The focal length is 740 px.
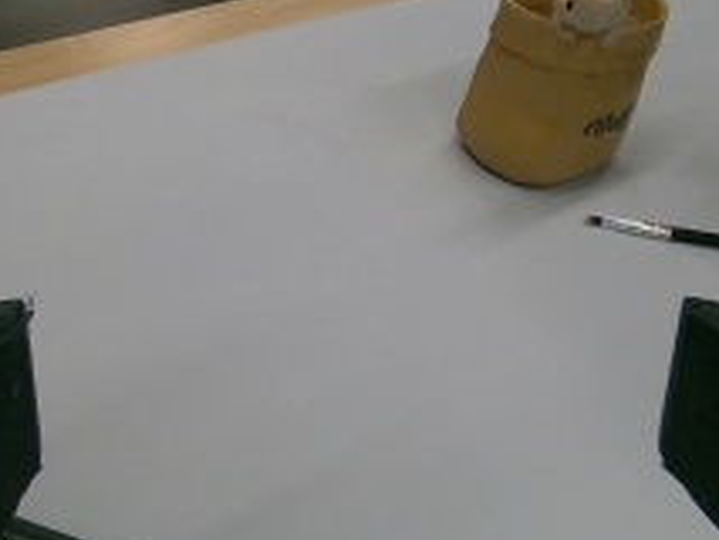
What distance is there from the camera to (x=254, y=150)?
1.209 feet

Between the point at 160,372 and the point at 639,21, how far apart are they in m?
0.277

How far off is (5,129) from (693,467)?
359 mm

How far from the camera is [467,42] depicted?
0.484 metres

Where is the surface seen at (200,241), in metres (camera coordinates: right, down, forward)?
(-0.069, -0.012, 0.313)

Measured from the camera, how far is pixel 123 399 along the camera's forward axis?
0.805 ft

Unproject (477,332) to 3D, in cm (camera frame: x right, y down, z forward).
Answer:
(4.4, 2.4, 29.0)

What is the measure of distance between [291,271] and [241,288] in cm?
2.4

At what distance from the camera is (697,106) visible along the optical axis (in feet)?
1.470

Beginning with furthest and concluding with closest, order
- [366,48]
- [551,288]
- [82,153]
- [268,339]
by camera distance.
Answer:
[366,48] → [82,153] → [551,288] → [268,339]

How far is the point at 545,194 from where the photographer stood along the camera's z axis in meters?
0.365

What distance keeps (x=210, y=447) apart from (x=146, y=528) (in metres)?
0.034

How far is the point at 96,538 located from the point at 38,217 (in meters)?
0.161

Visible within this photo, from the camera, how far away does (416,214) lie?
0.342 meters

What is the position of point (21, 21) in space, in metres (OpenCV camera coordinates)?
(-0.857, -0.630, 1.781)

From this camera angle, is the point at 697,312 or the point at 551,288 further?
the point at 551,288

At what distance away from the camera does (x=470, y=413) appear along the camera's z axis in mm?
260

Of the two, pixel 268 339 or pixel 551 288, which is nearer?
pixel 268 339

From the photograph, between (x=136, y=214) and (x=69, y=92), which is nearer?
(x=136, y=214)

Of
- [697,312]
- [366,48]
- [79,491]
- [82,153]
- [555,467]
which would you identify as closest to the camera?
[697,312]

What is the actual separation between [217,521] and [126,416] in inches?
1.99

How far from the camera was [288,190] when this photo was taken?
34.6cm

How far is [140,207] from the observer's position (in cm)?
32.5
